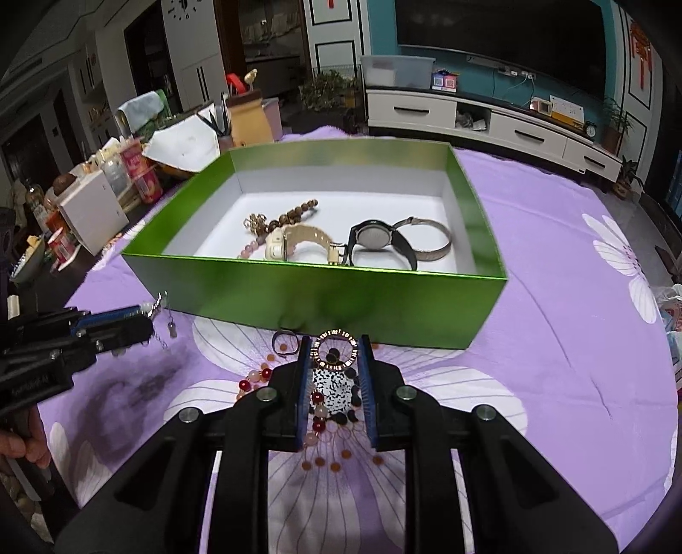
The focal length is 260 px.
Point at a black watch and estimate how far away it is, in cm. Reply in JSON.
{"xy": [373, 233], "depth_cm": 21.9}
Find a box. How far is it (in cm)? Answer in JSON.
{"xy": [181, 247], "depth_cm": 23.9}
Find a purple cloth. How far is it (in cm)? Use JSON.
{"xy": [541, 337], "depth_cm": 15.8}
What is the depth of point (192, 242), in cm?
25.5
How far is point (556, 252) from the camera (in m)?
0.22
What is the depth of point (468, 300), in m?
0.12
